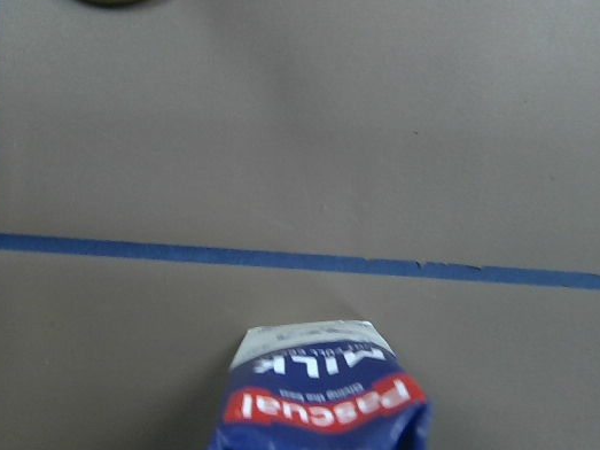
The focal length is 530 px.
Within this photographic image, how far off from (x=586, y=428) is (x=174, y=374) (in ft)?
0.832

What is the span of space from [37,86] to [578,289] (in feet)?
1.149

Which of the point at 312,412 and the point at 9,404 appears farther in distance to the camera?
the point at 9,404

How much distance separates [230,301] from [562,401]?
0.695 feet

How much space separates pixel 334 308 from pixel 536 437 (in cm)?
14.7

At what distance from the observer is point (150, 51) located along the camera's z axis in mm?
324

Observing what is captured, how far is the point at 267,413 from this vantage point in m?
0.153

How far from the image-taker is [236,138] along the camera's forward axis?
323mm

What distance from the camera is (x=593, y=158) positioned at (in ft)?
1.066

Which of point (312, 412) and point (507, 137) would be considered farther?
point (507, 137)

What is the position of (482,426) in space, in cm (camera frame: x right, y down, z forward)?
(11.1, 12.3, 32.1)

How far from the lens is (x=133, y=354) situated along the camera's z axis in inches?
12.64

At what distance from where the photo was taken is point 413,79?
325 mm

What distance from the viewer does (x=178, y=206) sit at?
32.2cm

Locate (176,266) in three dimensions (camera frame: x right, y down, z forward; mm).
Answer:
(-75, 25, 322)

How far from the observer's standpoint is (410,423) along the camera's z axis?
0.489ft

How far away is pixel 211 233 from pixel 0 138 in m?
0.140

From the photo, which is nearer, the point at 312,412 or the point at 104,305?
the point at 312,412

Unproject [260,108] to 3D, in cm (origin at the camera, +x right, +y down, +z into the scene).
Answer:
(-2.4, -7.0, 32.4)

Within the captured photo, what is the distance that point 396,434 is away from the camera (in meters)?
0.145

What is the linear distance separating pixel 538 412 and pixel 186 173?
259 mm
